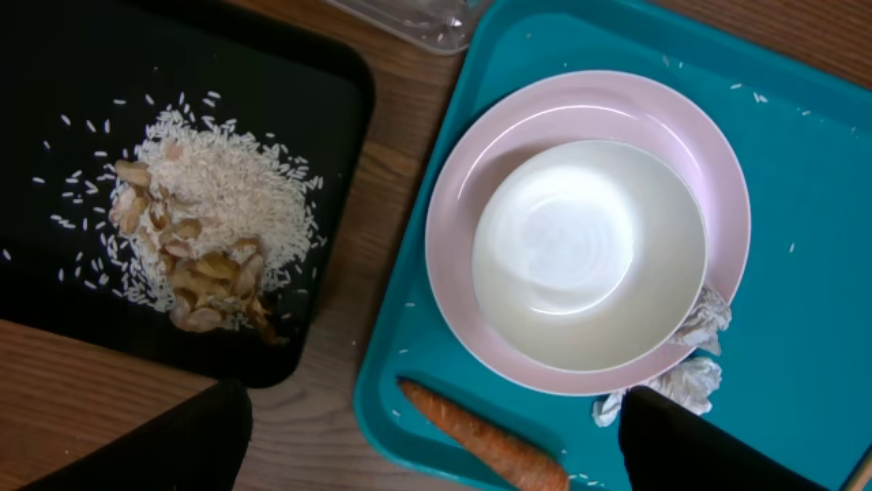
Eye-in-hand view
Input: If a curtain were drawn across the photo starting from the left edge, would the plate @ (x=597, y=104) be hidden before the centre is?
Output: no
Input: Would a small leftward shift of the gripper, as seen by the wrist camera, take it away from or toward the white tissue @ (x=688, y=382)?
Output: away from
Input: The white tissue would linger in the frame longest under a pan in which direction, left or right?
Output: right
